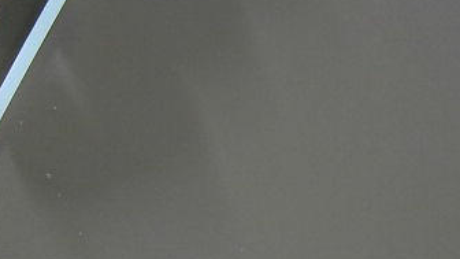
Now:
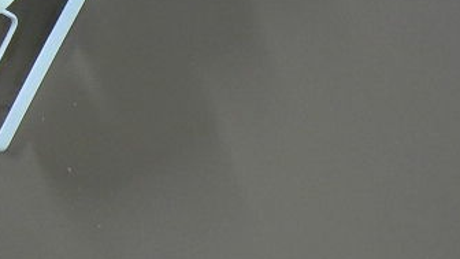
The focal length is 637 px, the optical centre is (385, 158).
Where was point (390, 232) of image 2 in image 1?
[381, 242]
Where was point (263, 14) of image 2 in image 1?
[252, 17]
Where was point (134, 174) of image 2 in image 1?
[117, 181]
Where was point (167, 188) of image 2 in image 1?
[151, 196]
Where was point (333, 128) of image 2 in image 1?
[323, 135]
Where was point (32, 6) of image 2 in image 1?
[10, 6]
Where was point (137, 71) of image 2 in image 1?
[120, 75]
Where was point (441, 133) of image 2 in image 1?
[434, 142]
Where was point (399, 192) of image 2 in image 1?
[390, 202]
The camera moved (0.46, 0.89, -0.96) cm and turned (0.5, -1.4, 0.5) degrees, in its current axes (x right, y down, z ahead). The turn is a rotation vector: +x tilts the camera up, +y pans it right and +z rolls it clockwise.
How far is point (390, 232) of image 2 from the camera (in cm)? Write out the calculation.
Same point in image 1: (381, 242)
Lens distortion: small
With the camera's turn undone = (381, 242) rotated by (-0.5, 1.4, -0.5) degrees = (397, 248)
Shift in y = 248 - 232 = 16 px
Pixels from centre = 248 - 158 = 90 px
Depth = (focal length * move down - pixels from centre * move ahead) / shift = (637 * 0.89 - 90 * (-0.96)) / 16 = (566.93 - (-86.4)) / 16 = 653.33 / 16 = 40.8 cm
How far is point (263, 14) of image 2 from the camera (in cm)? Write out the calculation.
Same point in image 1: (252, 17)
Lens distortion: small
With the camera's turn undone = (252, 17) rotated by (-0.5, 1.4, -0.5) degrees = (267, 25)
Shift in y = 25 - 14 = 11 px
Pixels from centre = 25 - 158 = -133 px
Depth = (focal length * move down - pixels from centre * move ahead) / shift = (637 * 0.89 - (-133) * (-0.96)) / 11 = (566.93 - 127.68) / 11 = 439.25 / 11 = 39.9 cm
